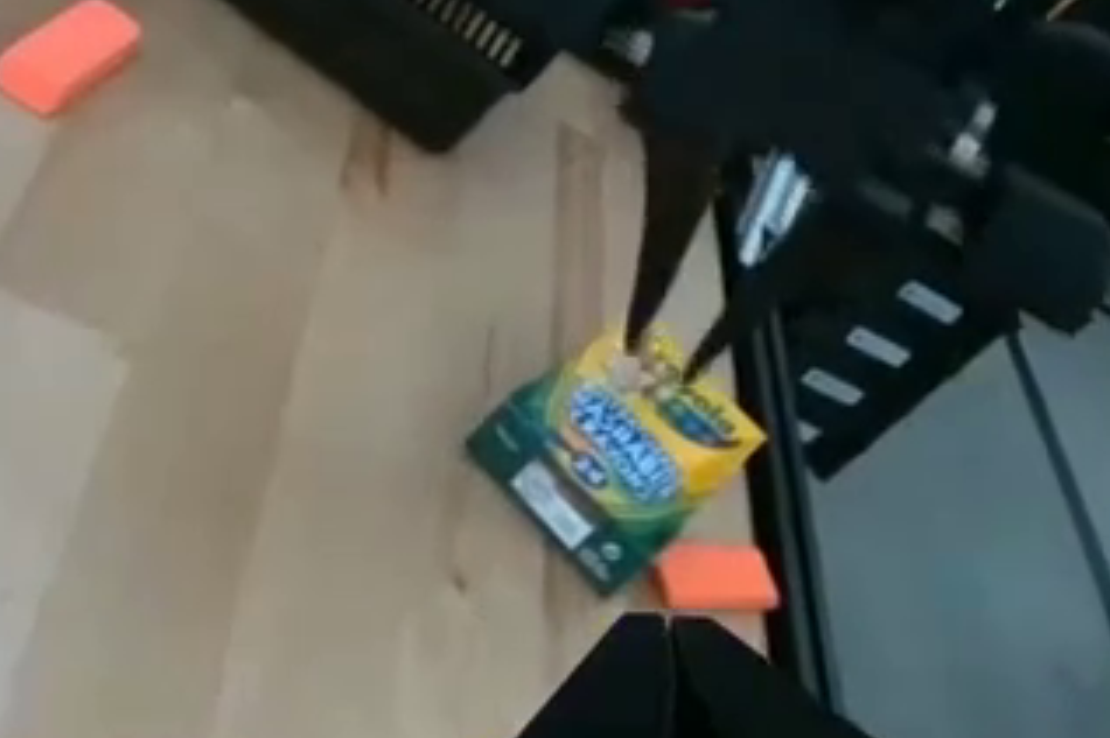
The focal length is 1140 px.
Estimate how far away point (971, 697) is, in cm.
190.5
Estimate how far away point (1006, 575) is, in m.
2.205
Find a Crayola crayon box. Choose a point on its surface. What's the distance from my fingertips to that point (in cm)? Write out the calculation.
Where the fingertips would meet: at (658, 665), depth ≈ 11.0 cm
Crayola crayon box: at (607, 442), depth ≈ 39.0 cm
Ahead = object depth − fingertip depth = 39.0 − 11.0 = 28.0 cm
Right of the fingertips ≈ 0.8 cm
Down from the fingertips ≈ -2.7 cm
Straight-line distance = √(ahead² + right² + down²) = √(28.0² + 0.8² + (-2.7)²) = 28.1 cm
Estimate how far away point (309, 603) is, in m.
0.318
